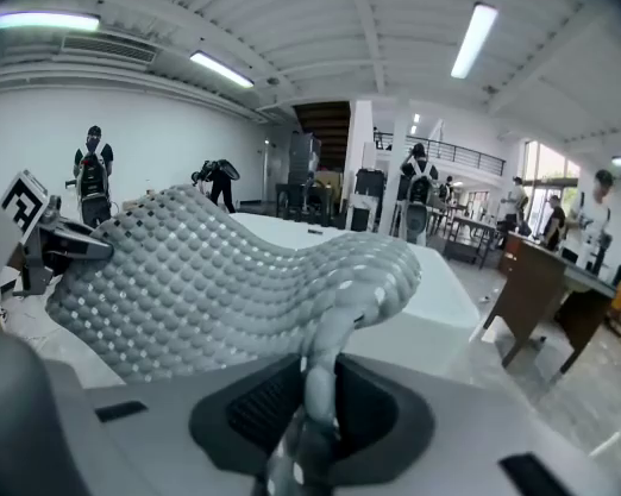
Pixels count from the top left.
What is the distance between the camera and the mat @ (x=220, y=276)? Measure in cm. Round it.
31cm

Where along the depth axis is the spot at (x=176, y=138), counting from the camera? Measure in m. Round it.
2.65m

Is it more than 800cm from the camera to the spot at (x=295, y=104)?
nope

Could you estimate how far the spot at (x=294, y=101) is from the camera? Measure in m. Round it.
3.08m

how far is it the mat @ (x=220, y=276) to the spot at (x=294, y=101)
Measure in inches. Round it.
159in

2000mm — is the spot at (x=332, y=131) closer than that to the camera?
nope

